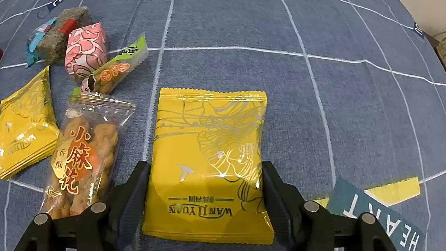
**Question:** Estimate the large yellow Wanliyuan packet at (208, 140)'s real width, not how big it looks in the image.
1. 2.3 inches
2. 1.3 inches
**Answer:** 1

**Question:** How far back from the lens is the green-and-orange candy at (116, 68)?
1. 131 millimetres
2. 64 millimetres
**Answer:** 1

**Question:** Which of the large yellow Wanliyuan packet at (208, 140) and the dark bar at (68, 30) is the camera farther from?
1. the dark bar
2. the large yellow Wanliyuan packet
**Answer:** 1

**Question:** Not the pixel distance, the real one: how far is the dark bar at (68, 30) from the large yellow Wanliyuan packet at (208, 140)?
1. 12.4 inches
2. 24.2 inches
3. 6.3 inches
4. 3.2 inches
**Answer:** 3

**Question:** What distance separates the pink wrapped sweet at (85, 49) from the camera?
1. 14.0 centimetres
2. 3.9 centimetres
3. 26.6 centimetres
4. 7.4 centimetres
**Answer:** 1

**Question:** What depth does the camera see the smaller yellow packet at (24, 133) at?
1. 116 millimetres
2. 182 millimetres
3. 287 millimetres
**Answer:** 1

